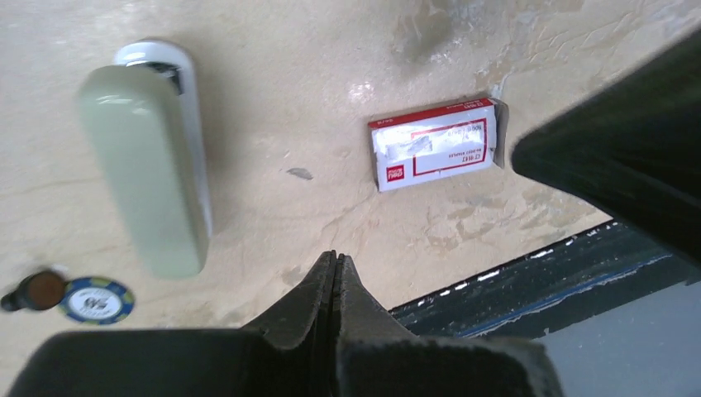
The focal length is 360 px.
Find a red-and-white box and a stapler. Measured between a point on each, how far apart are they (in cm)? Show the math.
Red-and-white box: pixel (436, 142), depth ≈ 19.2 cm
Stapler: pixel (149, 157), depth ≈ 12.5 cm
Gap in the image plane ≈ 11.7 cm
Depth gap = 19.2 - 12.5 = 6.7 cm
Total distance = √(gap in the image plane² + depth gap²) = √(11.7² + 6.7²) = 13.5 cm
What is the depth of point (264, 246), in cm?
22.1
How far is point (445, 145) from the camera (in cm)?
19.3
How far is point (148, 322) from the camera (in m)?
0.24
